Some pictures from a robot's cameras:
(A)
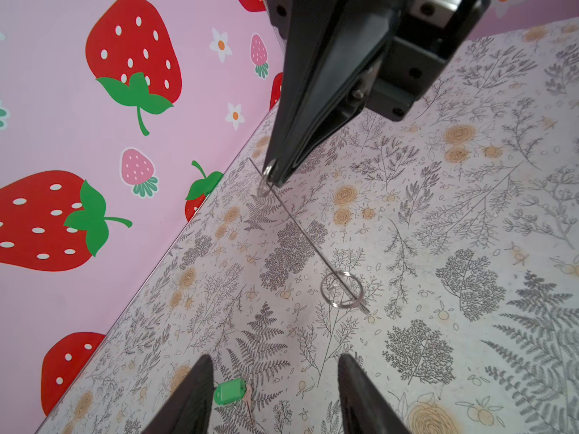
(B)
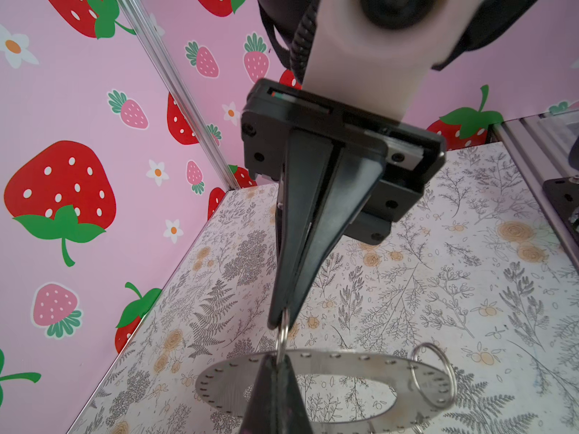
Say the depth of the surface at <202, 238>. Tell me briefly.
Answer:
Maybe 26.3 inches.
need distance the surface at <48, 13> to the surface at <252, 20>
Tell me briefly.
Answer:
About 15.3 inches apart.
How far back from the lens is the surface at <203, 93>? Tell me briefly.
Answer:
27.3 inches from the camera.
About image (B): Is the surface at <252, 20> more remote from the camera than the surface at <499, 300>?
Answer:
yes
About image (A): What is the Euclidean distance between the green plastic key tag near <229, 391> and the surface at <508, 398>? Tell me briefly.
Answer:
About 11.2 inches.
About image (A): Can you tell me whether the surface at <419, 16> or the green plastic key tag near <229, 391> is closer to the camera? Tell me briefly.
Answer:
the surface at <419, 16>
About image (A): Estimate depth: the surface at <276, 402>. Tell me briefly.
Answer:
Depth: 10.8 inches.
